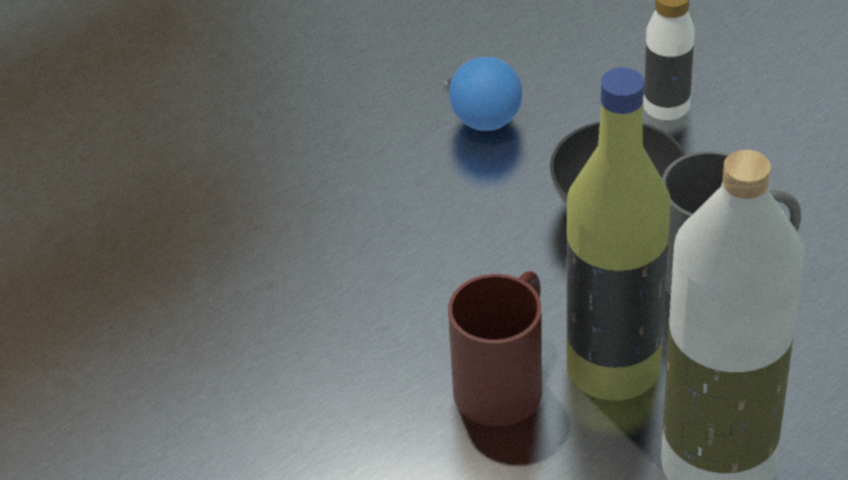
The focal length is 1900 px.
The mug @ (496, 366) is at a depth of 1.44 meters.
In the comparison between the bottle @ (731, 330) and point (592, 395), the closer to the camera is the bottle @ (731, 330).
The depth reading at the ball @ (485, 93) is 1.69 meters.
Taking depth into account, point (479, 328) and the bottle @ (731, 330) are 0.28 meters apart.
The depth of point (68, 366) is 1.56 meters.
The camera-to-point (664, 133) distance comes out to 1.65 meters.
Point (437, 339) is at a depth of 1.56 meters.
